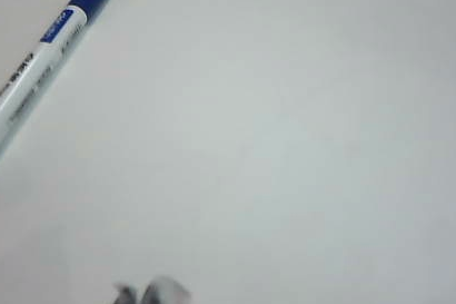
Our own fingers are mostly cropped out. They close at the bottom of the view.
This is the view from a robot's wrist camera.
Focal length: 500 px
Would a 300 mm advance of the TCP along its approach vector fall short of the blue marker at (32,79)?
Nope.
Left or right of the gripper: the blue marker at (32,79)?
left
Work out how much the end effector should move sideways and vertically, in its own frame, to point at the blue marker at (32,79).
Left 75 mm and down 48 mm.
